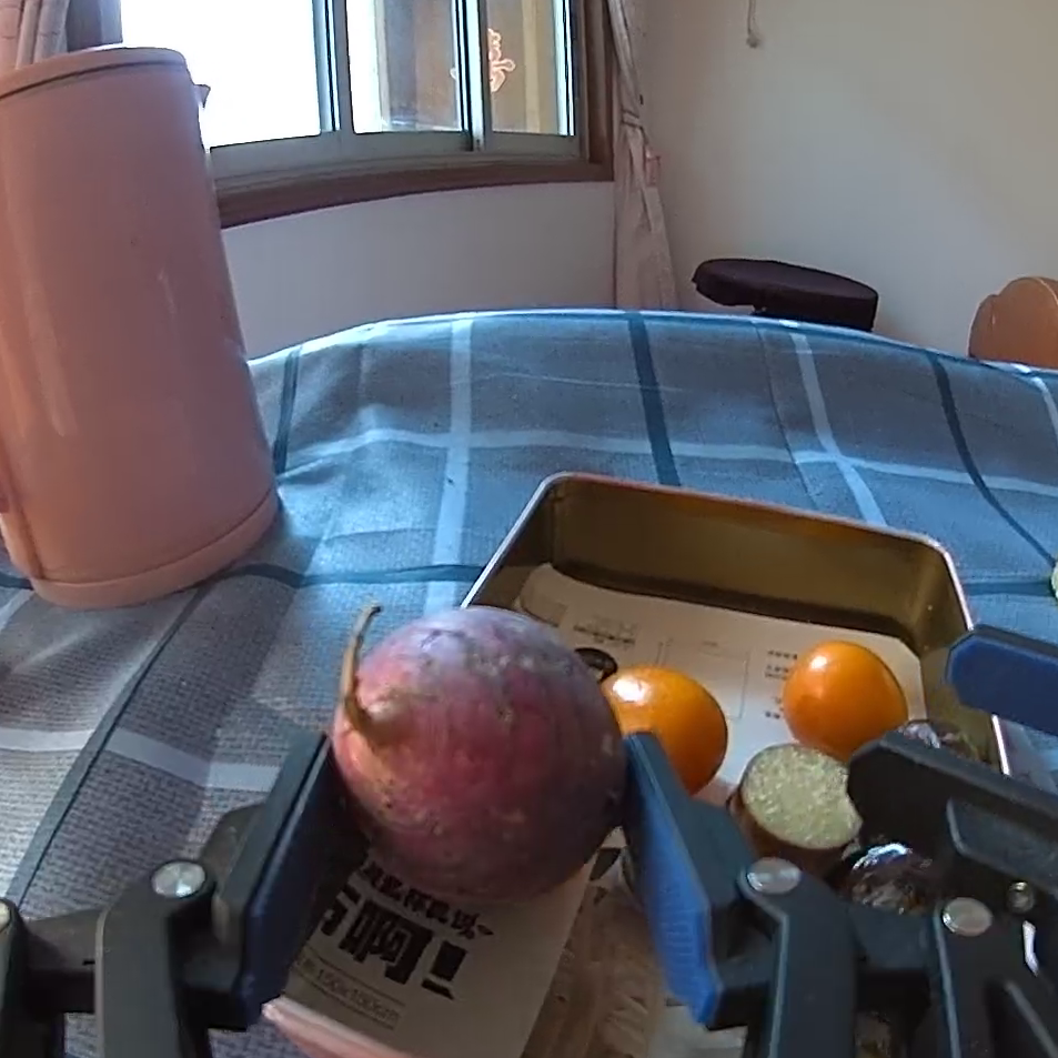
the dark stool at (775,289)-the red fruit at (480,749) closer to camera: red fruit
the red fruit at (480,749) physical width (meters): 0.045
